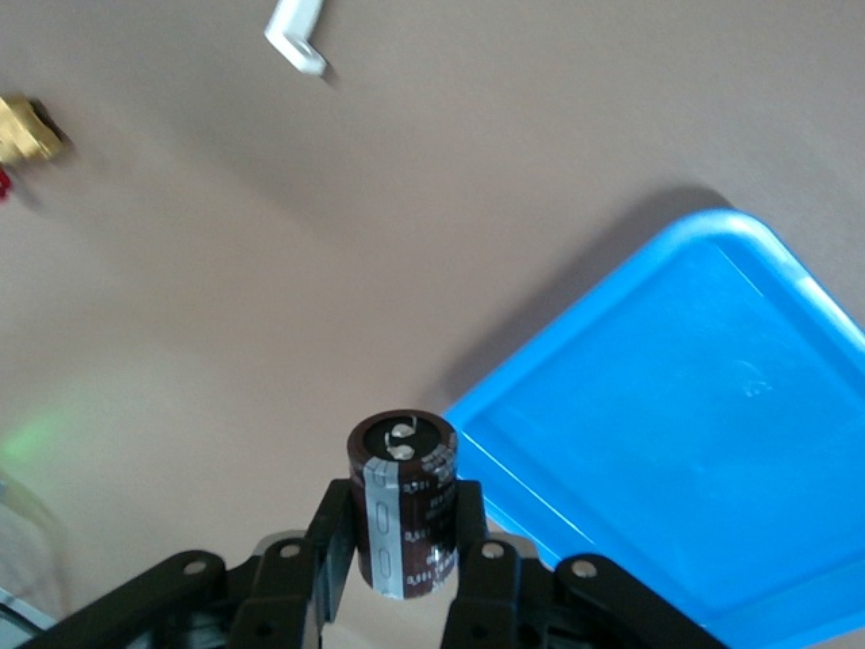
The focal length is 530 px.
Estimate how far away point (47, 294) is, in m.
0.416
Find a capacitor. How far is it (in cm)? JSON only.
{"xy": [400, 449], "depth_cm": 13.6}
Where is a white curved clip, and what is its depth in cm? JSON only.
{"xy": [292, 23], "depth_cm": 27.8}
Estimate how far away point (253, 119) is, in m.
0.325
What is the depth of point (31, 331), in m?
0.438
